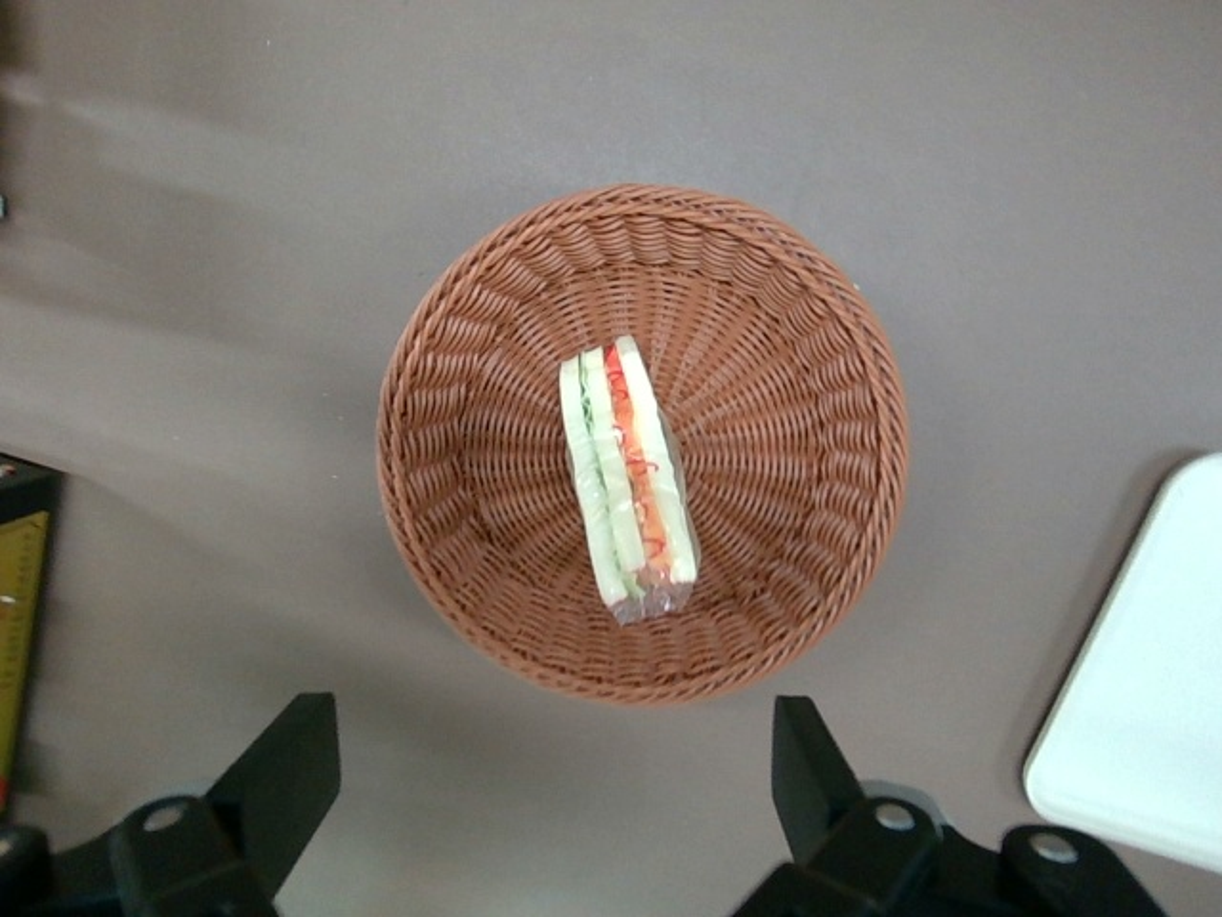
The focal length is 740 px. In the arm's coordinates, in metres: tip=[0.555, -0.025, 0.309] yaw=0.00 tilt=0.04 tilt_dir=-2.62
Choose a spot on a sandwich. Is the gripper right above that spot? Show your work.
Sandwich: at (627, 488)
Going straight down, the gripper lands at: (604, 497)
Offset right in the image ≈ 0.011 m
Offset up in the image ≈ 0.005 m
Image right, in the arm's axes = (cos(yaw), sin(yaw)) = (cos(0.00), sin(0.00)) = (1.000, 0.000)
Image up, in the arm's axes = (-sin(yaw), cos(yaw)) = (0.000, 1.000)
Move = offset right * image right + offset up * image up = 0.011 * (1.000, 0.000) + 0.005 * (0.000, 1.000) = (0.011, 0.005) m
Goal = tip + move = (0.555, -0.025) + (0.011, 0.005) = (0.566, -0.020) m
Distance to move = sqrt(0.011^2 + 0.005^2) = 0.012 m
Lined up (within 0.02 m)? 0.012 < 0.02, so yes
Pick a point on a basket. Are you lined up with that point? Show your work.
Basket: at (447, 363)
Going straight down, the gripper lands at: (604, 497)
Offset right in the image ≈ -0.092 m
Offset up in the image ≈ 0.062 m
Image right, in the arm's axes = (cos(yaw), sin(yaw)) = (cos(0.00), sin(0.00)) = (1.000, 0.000)
Image up, in the arm's axes = (-sin(yaw), cos(yaw)) = (0.000, 1.000)
Move = offset right * image right + offset up * image up = -0.092 * (1.000, 0.000) + 0.062 * (0.000, 1.000) = (-0.092, 0.062) m
Goal = tip + move = (0.555, -0.025) + (-0.092, 0.062) = (0.463, 0.037) m
Distance to move = sqrt((-0.092)^2 + 0.062^2) = 0.111 m
Lined up (within 0.02 m)? 0.111 >= 0.02, so no
